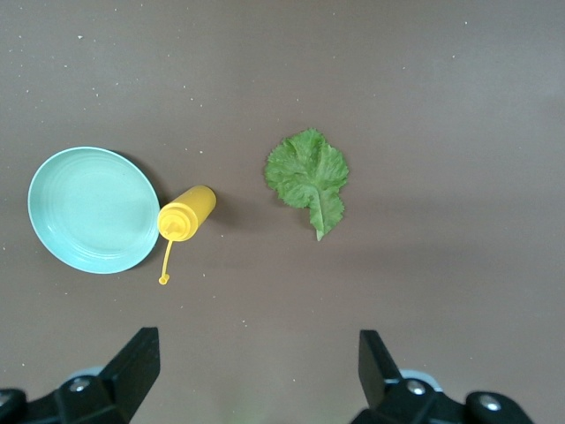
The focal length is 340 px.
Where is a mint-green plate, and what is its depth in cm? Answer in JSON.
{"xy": [93, 205], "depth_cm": 53.0}
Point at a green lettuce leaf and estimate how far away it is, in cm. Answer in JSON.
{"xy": [306, 171], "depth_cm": 51.9}
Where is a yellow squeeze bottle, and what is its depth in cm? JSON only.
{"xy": [181, 216], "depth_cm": 38.7}
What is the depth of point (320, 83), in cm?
49.6
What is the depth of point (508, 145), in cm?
52.1
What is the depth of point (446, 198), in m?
0.541
